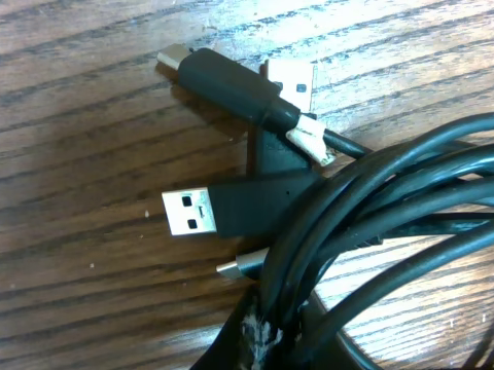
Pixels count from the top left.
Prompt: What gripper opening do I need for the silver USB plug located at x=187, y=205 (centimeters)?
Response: Around 1.1 cm, I'd say.

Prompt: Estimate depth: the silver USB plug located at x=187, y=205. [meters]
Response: Looks like 0.088 m.

